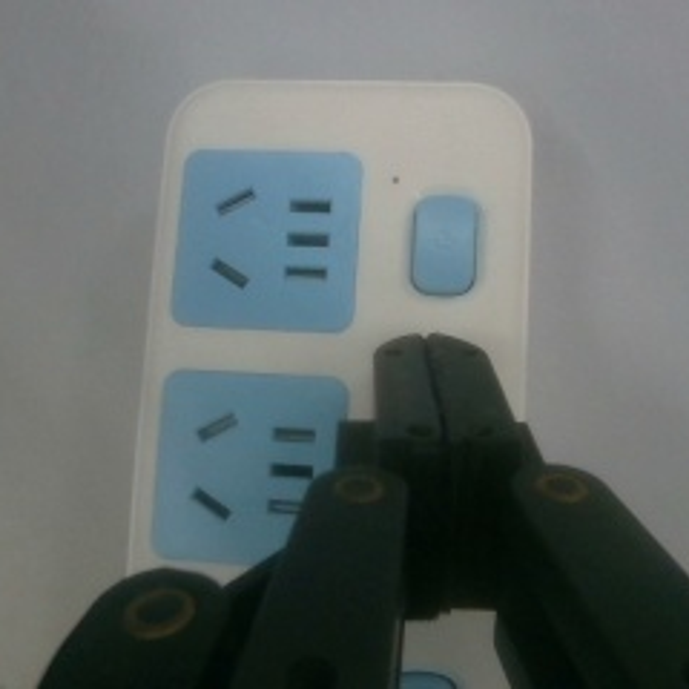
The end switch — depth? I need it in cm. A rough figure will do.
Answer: 11
